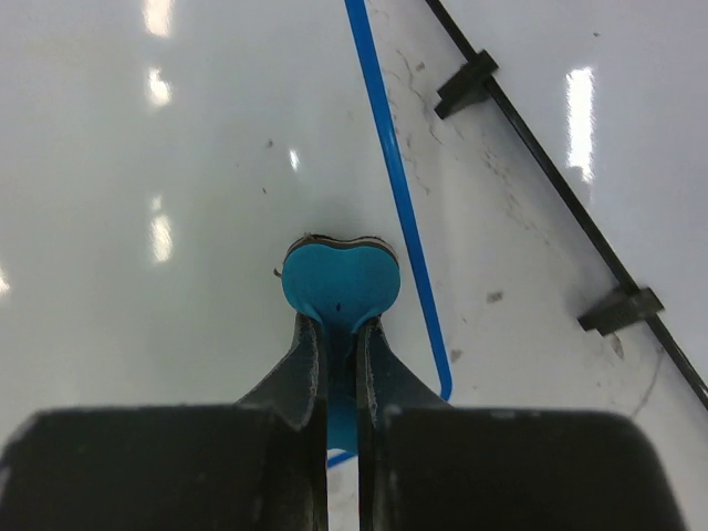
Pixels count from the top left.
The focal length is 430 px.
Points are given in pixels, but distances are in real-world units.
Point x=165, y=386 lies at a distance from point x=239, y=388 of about 4.0 centimetres.
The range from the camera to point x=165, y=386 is 23.1 centimetres.
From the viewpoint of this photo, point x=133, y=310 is 23.9 centimetres away.
